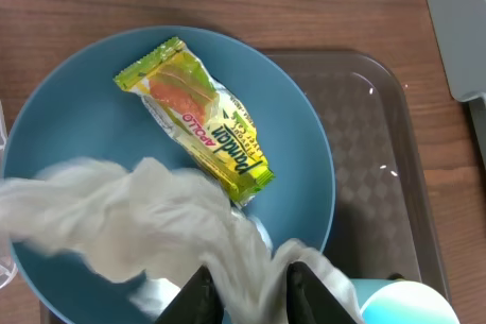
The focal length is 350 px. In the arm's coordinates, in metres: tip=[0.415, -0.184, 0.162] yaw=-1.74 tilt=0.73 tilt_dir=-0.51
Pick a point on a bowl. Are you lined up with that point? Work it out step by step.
Bowl: at (84, 119)
Where the gripper would land if lowered straight down: (243, 278)
Error right in the image ~ -0.074 m
Error up in the image ~ 0.091 m
Image right, in the arm's axes = (cos(yaw), sin(yaw)) = (cos(-1.74), sin(-1.74)) = (-0.168, -0.986)
Image up, in the arm's axes = (-sin(yaw), cos(yaw)) = (0.986, -0.168)
Move = error right * image right + error up * image up = -0.074 * (-0.168, -0.986) + 0.091 * (0.986, -0.168) = (0.102, 0.058) m
Target = tip + move = (0.415, -0.184) + (0.102, 0.058) = (0.517, -0.126) m
Length of the move = sqrt(0.102**2 + 0.058**2) = 0.117 m
Lined up (within 0.02 m)? 0.117 >= 0.02, so no
